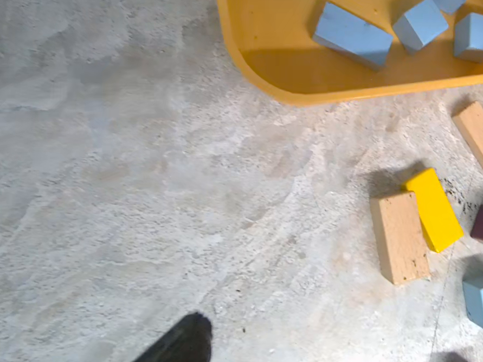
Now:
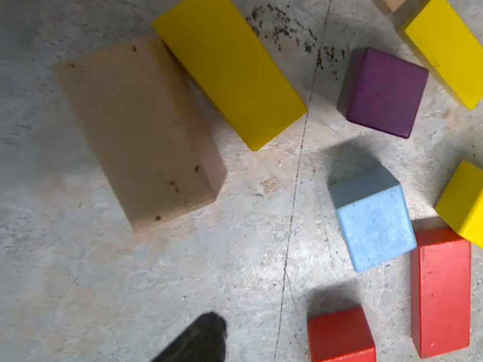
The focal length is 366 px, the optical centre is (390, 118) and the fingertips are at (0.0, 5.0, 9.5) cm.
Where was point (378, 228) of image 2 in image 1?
out of view
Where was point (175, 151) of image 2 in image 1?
[418, 245]
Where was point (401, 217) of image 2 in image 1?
out of view
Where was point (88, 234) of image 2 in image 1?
[346, 289]
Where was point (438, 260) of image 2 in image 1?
out of view
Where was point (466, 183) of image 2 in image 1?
out of view
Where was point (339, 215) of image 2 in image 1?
[478, 295]
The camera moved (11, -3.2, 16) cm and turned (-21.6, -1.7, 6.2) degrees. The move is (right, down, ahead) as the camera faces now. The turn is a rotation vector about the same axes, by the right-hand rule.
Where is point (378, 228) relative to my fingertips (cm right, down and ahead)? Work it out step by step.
Same point in image 1: out of view, so can't triangulate
Depth by eye: about 15.8 cm
Right of the camera: about -0.5 cm
Down from the camera: about 4.4 cm
From the fingertips = (right, down, depth) - fingertips = (-0.5, 4.4, 15.8) - (0.0, 5.0, 9.5) = (-0.5, -0.6, 6.3) cm
Between the fingers? no
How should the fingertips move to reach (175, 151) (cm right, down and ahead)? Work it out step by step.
Same point in image 1: (418, 245)
Lens distortion: small
Corrected for the turn = (418, 245) rotated by (21.6, 1.7, -6.2) degrees = (433, 99)
Parallax in x = 433 - 175 = 258 px
Pixels from centre = 433 - 390 = 43 px
Depth = (focal length * move right - pixels from centre * move ahead) / parallax = (366 * 11 - 43 * 16) / 258 = (4026 - 688) / 258 = 3338 / 258 = 12.9 cm
Right of the camera = (x - centre x) * depth / focal length = (175 - 390) * 12.9 / 366 = -7.6 cm
Down from the camera = (y - centre y) * depth / focal length = (151 - 118) * 12.9 / 366 = 1.2 cm
From the fingertips = (right, down, depth) - fingertips = (-7.6, 1.2, 12.9) - (0.0, 5.0, 9.5) = (-7.6, -3.8, 3.4) cm
Between the fingers? no
